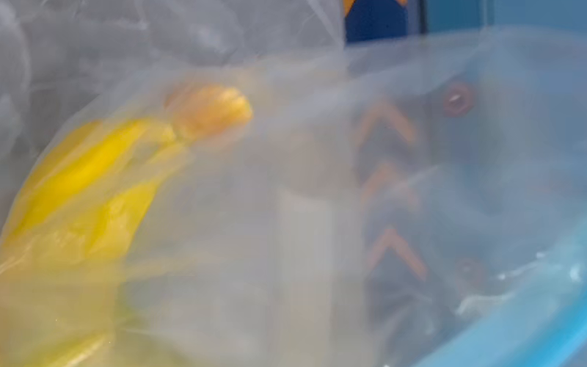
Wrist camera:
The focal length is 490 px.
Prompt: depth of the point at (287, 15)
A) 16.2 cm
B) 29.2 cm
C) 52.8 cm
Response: C

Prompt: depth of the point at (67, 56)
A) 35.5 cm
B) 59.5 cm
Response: A

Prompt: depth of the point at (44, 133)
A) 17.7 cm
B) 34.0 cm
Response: B

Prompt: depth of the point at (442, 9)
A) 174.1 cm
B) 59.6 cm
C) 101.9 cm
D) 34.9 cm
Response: B

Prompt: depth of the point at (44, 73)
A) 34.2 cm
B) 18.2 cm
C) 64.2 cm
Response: A

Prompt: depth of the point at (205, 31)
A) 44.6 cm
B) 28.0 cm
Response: A

